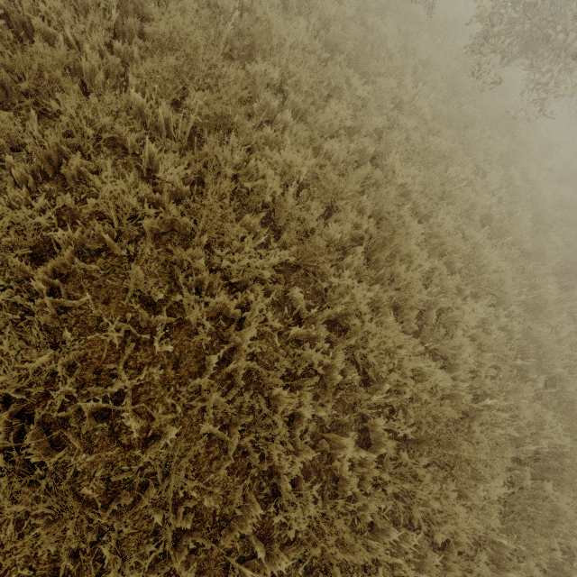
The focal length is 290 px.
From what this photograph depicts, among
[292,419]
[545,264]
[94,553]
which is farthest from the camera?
[545,264]

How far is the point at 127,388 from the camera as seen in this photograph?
7.96ft

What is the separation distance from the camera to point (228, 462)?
2664 mm

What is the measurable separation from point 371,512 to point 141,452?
7.35 feet

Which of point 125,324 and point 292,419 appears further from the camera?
point 292,419

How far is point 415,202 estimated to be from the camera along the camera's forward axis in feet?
17.0

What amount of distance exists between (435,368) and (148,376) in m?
3.56

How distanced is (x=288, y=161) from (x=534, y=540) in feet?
17.6

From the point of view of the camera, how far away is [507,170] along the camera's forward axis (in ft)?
26.9

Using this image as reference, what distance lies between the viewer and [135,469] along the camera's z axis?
2.36 m

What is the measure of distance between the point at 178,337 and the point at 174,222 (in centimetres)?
125

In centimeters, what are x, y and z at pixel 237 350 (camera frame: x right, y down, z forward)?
(-53, 64, 301)

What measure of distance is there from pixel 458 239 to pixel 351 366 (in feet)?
9.59

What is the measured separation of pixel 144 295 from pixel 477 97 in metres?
11.2

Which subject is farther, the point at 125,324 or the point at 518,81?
the point at 518,81

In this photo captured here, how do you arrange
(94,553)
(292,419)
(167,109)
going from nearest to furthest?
(94,553) → (292,419) → (167,109)

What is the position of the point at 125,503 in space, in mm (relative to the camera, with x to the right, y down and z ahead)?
(-1160, 1533, 2057)

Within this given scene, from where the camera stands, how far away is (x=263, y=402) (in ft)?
9.07

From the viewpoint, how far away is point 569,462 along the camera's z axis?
13.3 feet

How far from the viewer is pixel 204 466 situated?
2580 mm

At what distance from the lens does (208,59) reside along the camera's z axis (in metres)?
3.82

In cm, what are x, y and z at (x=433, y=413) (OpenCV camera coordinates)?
(169, 146, 338)
